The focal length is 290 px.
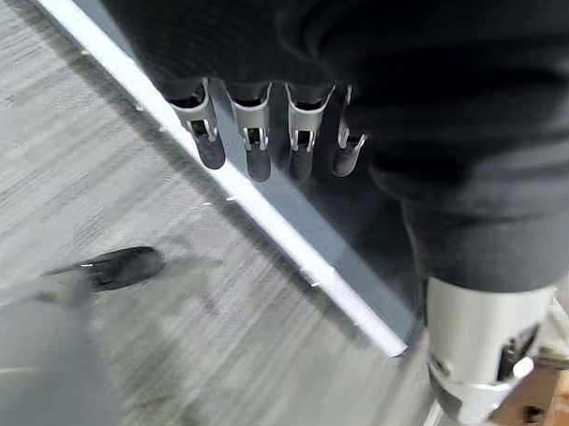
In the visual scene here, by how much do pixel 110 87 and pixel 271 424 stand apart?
2.236ft

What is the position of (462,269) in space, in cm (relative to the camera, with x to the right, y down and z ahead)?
(3.8, 1.2, 6.2)

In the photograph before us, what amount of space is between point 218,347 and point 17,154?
45.6cm

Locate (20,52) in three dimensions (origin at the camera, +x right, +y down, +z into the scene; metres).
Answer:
(-0.433, -0.262, 0.501)

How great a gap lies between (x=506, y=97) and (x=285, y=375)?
614 mm

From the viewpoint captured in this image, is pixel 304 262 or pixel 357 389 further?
pixel 357 389

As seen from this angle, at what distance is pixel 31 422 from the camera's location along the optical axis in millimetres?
91

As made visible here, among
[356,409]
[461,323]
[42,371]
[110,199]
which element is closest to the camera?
[461,323]

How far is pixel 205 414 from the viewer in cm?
49.6

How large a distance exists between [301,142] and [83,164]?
19.01 inches

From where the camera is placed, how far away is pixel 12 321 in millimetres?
172

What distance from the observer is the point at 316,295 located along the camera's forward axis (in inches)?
24.18

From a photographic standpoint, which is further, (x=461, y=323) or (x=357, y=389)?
(x=357, y=389)

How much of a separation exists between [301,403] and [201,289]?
0.301 meters

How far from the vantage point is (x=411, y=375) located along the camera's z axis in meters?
0.668

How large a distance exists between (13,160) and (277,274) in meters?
0.473

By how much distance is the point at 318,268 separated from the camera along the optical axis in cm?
47.7

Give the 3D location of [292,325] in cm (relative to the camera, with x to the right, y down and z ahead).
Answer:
(1.7, 23.0, 58.2)

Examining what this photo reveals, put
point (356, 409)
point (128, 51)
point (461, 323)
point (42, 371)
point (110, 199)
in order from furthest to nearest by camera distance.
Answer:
point (356, 409) > point (110, 199) > point (128, 51) > point (42, 371) > point (461, 323)

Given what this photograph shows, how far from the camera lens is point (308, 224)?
1.581 ft

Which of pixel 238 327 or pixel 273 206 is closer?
pixel 273 206

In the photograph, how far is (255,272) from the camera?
574 mm

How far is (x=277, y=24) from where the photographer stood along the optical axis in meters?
0.061
